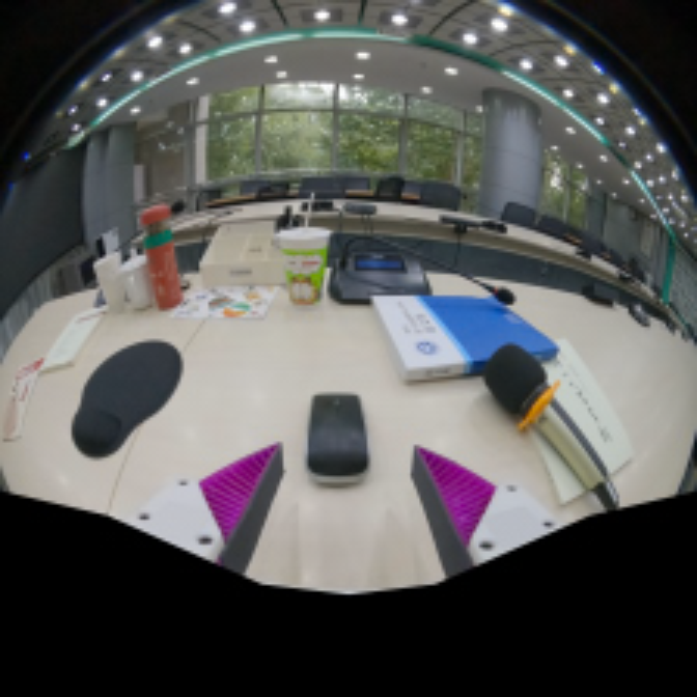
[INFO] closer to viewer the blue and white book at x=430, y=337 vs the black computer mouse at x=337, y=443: the black computer mouse
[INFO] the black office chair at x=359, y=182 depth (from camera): 390.9 cm
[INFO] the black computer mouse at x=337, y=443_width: 5.1 cm
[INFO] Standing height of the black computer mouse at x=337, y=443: 2.9 cm
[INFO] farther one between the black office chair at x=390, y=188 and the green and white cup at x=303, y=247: the black office chair
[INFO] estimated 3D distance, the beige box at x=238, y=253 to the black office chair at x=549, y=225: 423.0 cm
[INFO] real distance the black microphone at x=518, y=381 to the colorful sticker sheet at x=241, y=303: 48.3 cm
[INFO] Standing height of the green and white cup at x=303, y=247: 13.6 cm
